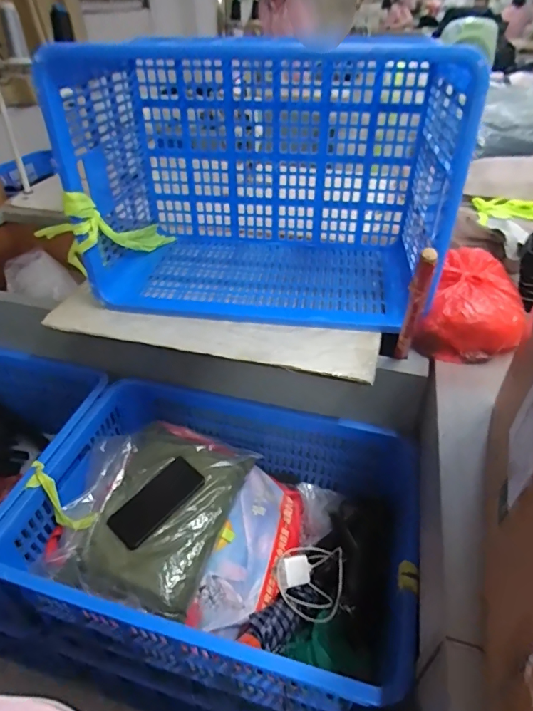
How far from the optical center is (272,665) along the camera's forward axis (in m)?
0.552

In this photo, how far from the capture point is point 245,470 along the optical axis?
865 millimetres

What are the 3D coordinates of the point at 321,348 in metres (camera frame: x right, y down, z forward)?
(0.091, -0.011, 0.742)

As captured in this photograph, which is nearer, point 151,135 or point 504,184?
point 151,135

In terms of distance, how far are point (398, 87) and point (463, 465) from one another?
66.7cm

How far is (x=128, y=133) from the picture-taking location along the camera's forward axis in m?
0.867

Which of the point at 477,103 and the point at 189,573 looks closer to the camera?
the point at 477,103

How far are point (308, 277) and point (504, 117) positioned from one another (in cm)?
111.4

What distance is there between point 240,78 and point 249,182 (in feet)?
0.629

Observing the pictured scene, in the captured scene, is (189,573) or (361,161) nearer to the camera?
(189,573)

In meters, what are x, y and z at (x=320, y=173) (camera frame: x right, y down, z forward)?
(0.111, -0.376, 0.922)

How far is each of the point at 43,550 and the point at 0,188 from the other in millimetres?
1060

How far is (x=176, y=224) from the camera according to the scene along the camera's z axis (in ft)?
3.350

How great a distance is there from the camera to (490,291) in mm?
732

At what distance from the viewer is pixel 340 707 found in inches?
22.92

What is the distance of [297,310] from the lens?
82.4cm

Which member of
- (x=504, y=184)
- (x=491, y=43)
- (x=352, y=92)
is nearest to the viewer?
(x=352, y=92)

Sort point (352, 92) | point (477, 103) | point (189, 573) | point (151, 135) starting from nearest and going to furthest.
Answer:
point (477, 103)
point (189, 573)
point (352, 92)
point (151, 135)

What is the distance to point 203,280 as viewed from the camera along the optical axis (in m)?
0.901

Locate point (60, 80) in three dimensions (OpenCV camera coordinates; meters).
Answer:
(-0.286, -0.383, 0.621)

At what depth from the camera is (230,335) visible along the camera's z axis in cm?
77.9

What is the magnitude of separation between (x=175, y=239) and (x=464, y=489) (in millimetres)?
787

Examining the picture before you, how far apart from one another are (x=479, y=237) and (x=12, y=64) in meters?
1.171
